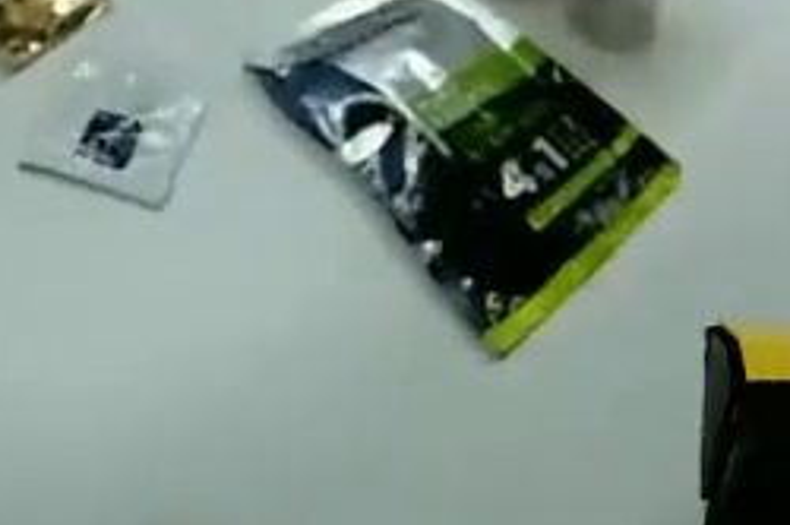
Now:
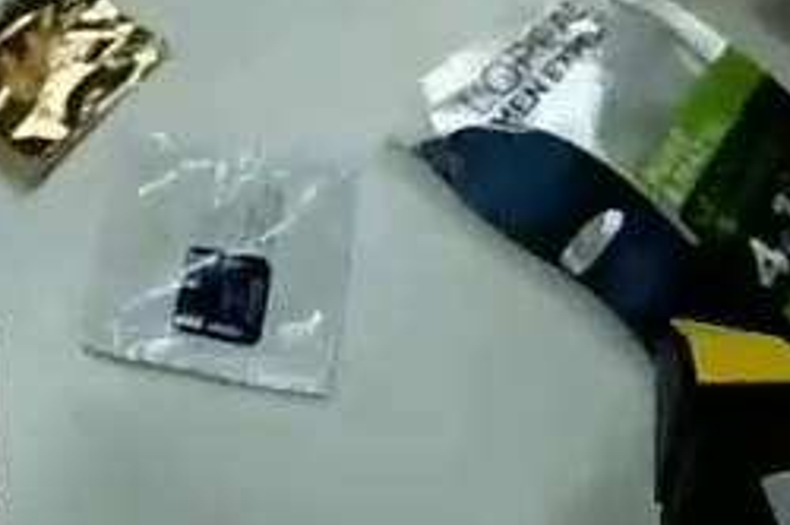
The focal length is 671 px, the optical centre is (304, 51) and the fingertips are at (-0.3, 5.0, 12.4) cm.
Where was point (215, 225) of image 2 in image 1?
[115, 101]
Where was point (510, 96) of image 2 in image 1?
[326, 48]
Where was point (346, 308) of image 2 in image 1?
[185, 157]
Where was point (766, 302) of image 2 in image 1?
[509, 209]
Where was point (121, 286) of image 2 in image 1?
[49, 130]
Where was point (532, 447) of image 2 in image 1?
[295, 264]
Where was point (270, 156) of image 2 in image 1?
[159, 65]
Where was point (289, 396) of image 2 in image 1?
[136, 201]
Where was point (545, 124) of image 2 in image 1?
[346, 68]
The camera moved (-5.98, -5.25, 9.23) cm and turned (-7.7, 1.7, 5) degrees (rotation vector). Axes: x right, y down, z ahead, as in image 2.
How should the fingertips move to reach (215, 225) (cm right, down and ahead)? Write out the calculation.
Match in image 1: (115, 101)
Lens distortion: small
Corrected for the turn = (115, 101) rotated by (7.7, -1.7, -5) degrees = (95, 28)
Shift in y = 28 - 225 = -197 px
Pixels from centre = 28 - 51 = -23 px
Depth = (focal length * move down - pixels from centre * move ahead) / shift = (671 * (-5.25) - (-23) * 9.23) / (-197) = (-3522.75 - (-212.29)) / (-197) = -3310.46 / (-197) = 16.8 cm
Right of the camera: about -2.3 cm
Down from the camera: about 4.5 cm
From the fingertips = (right, down, depth) - fingertips = (-2.3, 4.5, 16.8) - (-0.3, 5.0, 12.4) = (-2.0, -0.5, 4.4) cm
Between the fingers? no
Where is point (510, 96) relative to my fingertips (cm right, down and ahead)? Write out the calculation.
Match in image 1: (326, 48)
Lens distortion: small
Corrected for the turn = (326, 48) rotated by (7.7, -1.7, -5) degrees = (302, -44)
Shift in x = 302 - 510 = -208 px
Pixels from centre = 302 - 304 = -2 px
Depth = (focal length * move right - pixels from centre * move ahead) / shift = (671 * (-5.98) - (-2) * 9.23) / (-208) = (-4012.58 - (-18.46)) / (-208) = -3994.12 / (-208) = 19.2 cm
Right of the camera: about 6.1 cm
Down from the camera: about 1.3 cm
From the fingertips = (right, down, depth) - fingertips = (6.1, 1.3, 19.2) - (-0.3, 5.0, 12.4) = (6.4, -3.7, 6.8) cm
Between the fingers? no
